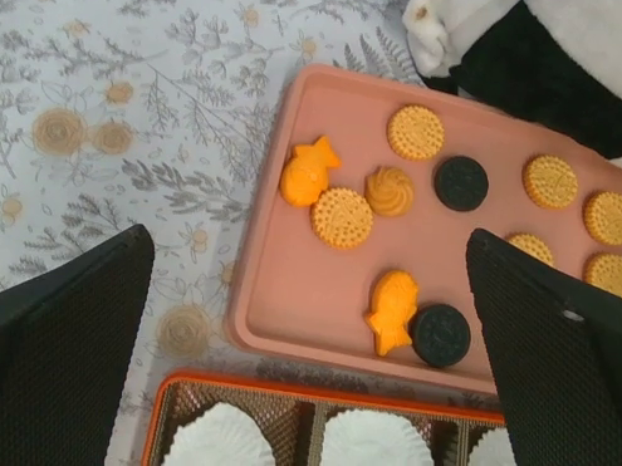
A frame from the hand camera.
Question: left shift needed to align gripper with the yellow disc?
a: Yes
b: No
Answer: b

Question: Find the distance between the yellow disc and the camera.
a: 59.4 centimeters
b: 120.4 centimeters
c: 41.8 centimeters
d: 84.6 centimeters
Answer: c

